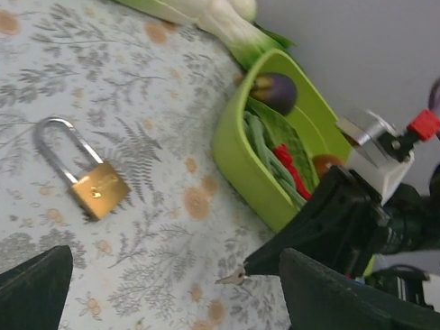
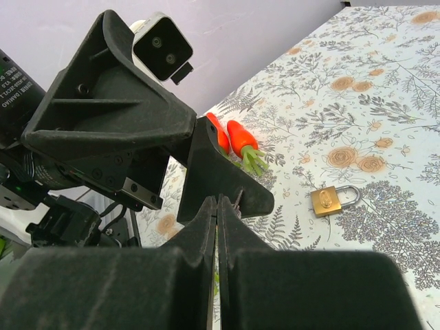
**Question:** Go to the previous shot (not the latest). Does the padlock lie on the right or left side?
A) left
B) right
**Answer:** A

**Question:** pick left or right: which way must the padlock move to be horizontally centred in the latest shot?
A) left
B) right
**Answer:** A

